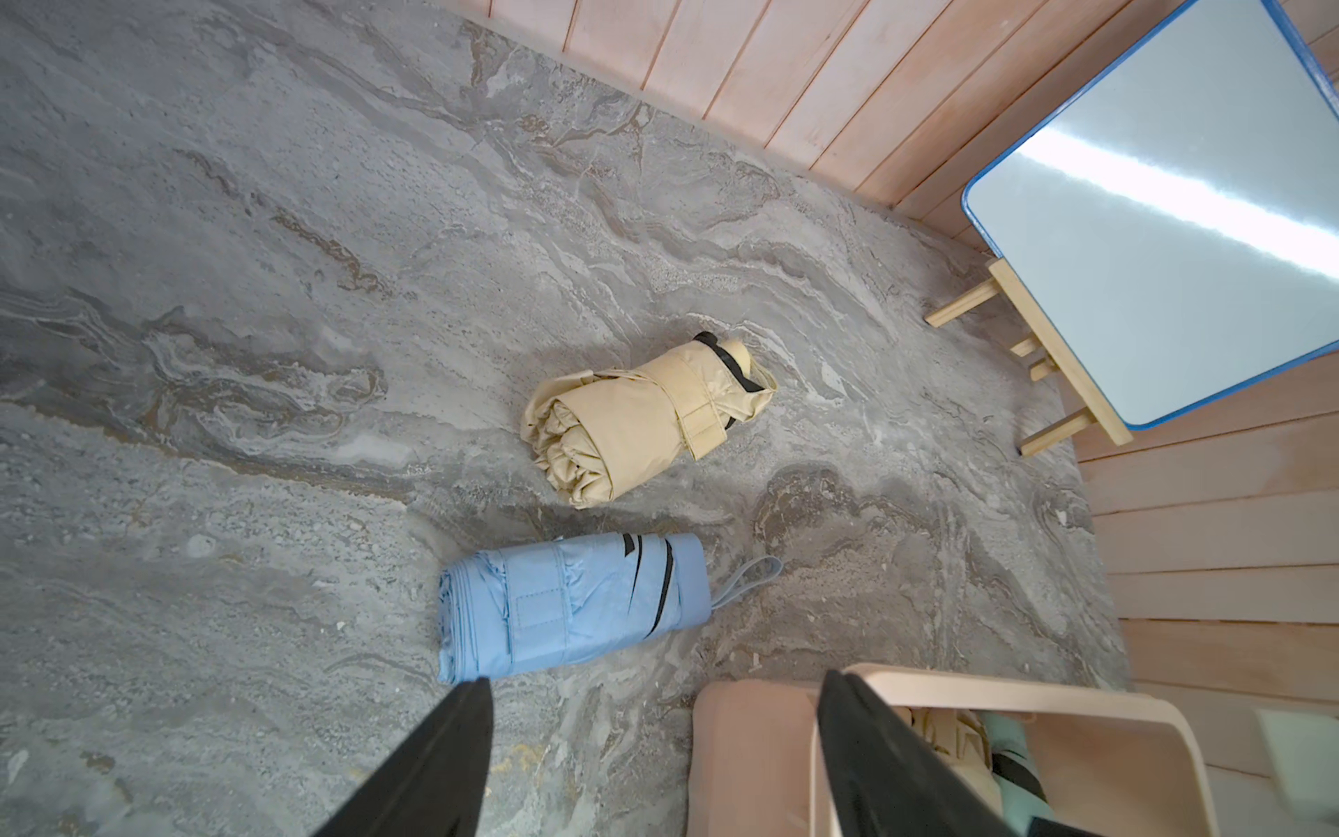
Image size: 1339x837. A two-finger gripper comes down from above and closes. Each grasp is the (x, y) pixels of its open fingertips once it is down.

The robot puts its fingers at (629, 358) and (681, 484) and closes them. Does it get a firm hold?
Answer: Yes

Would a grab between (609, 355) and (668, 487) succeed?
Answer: Yes

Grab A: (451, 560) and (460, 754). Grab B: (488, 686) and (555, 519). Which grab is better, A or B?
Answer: B

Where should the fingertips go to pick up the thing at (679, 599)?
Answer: [[523, 527], [572, 684]]

